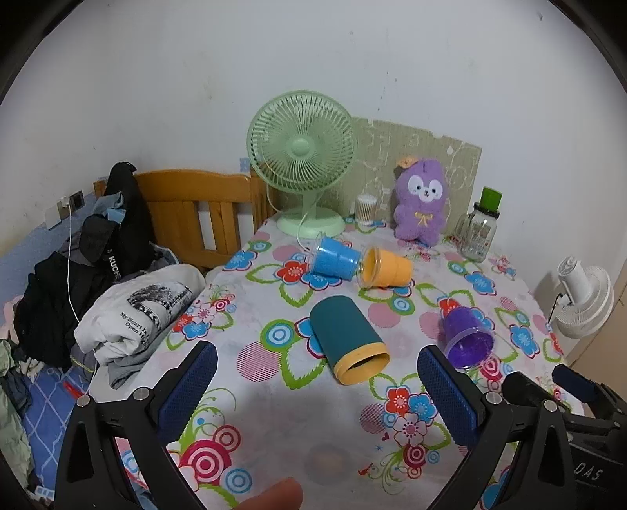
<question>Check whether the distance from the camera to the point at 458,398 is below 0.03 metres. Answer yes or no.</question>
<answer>no</answer>
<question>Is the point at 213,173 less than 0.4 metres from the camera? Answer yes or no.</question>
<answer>no</answer>
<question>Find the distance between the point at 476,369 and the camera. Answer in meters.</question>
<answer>0.269 metres</answer>
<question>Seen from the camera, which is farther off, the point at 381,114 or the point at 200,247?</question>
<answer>the point at 200,247</answer>
